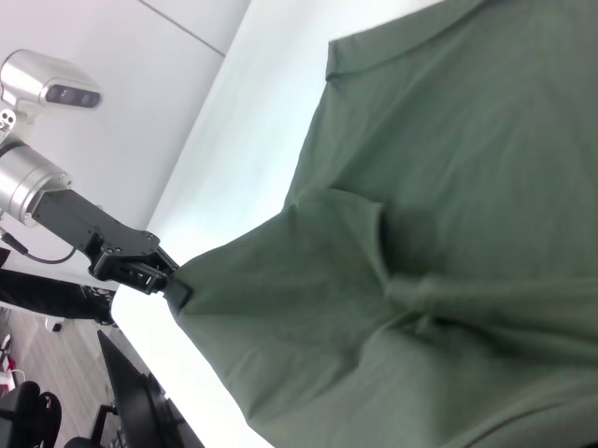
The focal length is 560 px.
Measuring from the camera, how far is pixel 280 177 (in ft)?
2.174

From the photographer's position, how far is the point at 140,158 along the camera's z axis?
882 millimetres

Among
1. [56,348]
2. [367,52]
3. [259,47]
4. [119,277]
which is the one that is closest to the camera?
[119,277]

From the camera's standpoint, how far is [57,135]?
805 mm

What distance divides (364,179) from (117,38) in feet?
1.628

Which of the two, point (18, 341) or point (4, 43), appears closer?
point (4, 43)

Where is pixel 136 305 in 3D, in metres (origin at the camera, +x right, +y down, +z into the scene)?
(-0.243, 0.115, 0.821)

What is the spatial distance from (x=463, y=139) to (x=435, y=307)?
14.0 cm

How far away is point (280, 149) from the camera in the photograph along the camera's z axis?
2.241ft

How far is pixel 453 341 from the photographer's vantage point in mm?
393

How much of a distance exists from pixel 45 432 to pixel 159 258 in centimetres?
155.3

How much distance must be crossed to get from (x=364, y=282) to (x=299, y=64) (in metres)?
0.346

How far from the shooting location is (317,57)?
27.08 inches

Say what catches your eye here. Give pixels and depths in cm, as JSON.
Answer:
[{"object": "shirt", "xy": [448, 232], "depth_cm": 44.3}]

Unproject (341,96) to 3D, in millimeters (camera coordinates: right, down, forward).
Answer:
(40, -142, 620)

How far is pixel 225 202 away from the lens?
2.423 feet

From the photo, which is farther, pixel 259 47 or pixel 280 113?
pixel 259 47

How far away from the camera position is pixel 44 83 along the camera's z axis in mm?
556
